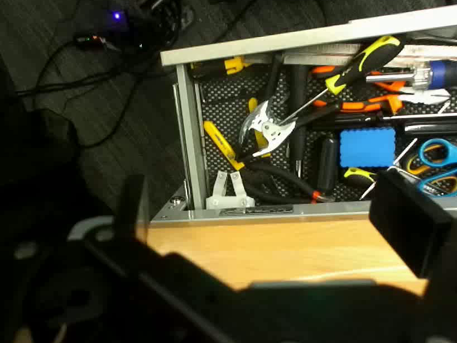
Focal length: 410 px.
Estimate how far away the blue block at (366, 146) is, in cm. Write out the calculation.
Physical span ≈ 4.8 cm
Endpoints: (366, 128), (368, 167)
Span in the image = √((368 - 366)² + (167 - 128)²) = 39 px
Depth = focal length · physical span / span in the image = 410 · 4.8 / 39 = 50.5 cm
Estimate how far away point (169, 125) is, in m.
1.441
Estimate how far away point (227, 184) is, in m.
0.556
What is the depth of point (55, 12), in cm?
143.2
